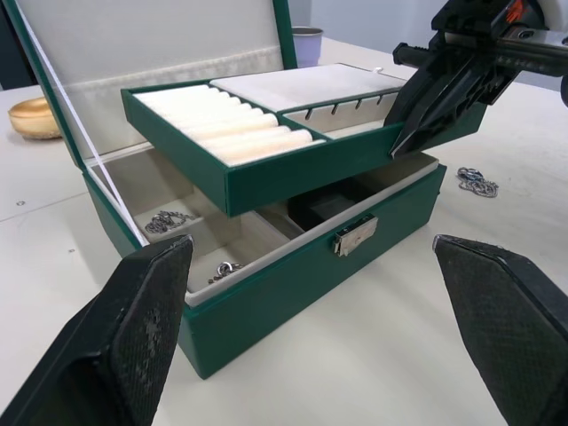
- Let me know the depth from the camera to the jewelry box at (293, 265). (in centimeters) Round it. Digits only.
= 20
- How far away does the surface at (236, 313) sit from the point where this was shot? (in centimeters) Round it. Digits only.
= 18
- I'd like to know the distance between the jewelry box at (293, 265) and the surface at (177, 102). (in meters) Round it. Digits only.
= 0.14
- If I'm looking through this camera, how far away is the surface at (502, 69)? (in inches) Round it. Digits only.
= 8
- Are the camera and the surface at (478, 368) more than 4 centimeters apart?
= Yes
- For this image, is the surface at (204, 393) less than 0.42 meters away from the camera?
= Yes
